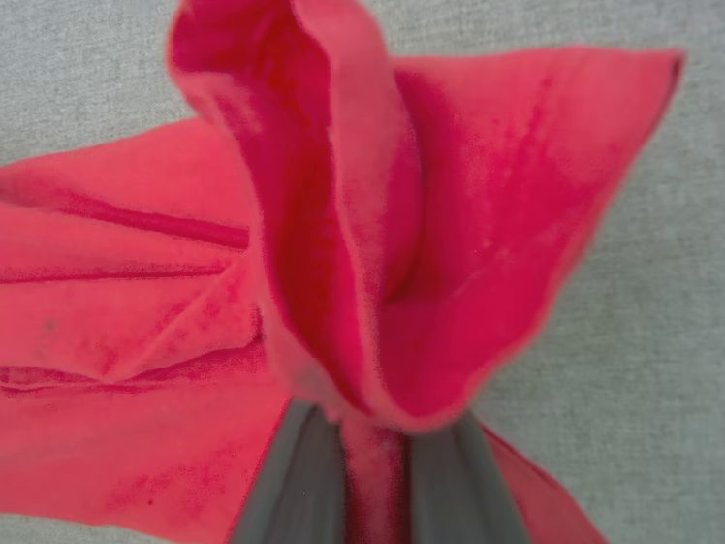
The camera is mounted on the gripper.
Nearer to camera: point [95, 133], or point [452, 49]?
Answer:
Point [452, 49]
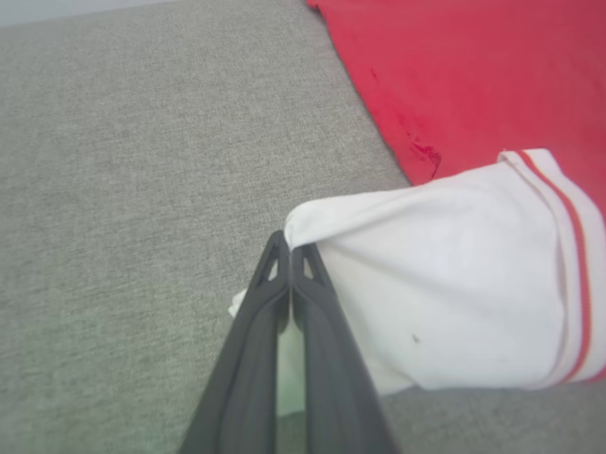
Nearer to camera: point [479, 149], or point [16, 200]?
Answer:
Point [16, 200]
